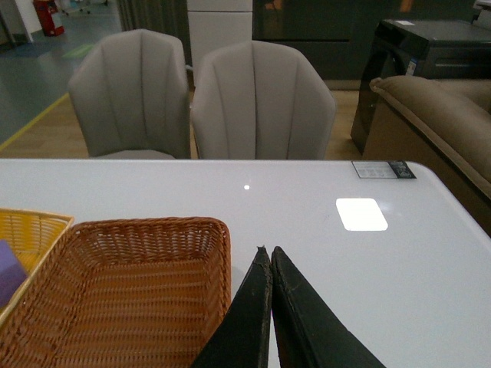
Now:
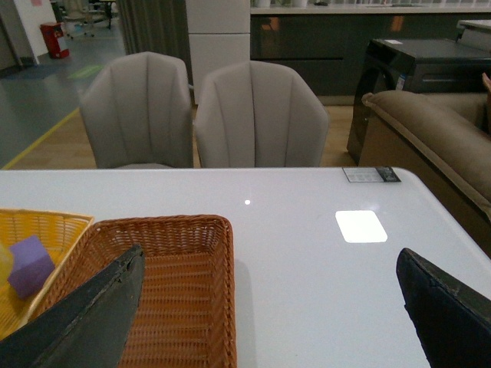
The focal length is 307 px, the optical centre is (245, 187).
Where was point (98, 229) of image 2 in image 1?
[77, 232]
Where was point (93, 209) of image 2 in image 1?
[76, 205]
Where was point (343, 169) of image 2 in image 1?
[352, 163]
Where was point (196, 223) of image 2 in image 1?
[188, 226]
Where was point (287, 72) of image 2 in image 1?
[292, 54]
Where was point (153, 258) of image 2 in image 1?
[140, 265]
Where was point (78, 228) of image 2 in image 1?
[56, 230]
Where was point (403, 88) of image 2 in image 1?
[414, 73]
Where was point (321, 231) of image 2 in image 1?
[328, 233]
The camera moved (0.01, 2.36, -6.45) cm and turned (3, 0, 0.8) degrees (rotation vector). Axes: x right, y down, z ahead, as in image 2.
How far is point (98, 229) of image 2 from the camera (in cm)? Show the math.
In image 1: (77, 232)
Lens distortion: small
With the camera's turn undone = (77, 232) rotated by (-3, 0, -0.8) degrees = (76, 251)
Parallax in x = 76 - 98 = -22 px
Pixels from centre = 76 - 245 = -169 px
Depth = (focal length * move right - pixels from centre * move ahead) / parallax = (307 * 0.01 - (-169) * (-6.45)) / (-22) = (3.07 - 1090.05) / (-22) = -1086.98 / (-22) = 49.4 cm
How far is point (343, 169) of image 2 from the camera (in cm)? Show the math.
In image 1: (352, 163)
Lens distortion: small
With the camera's turn undone = (352, 163) rotated by (-3, 0, -0.8) degrees = (351, 178)
Parallax in y = 178 - 169 = 9 px, too small to triangulate
Estimated depth ≈ 84.0 cm
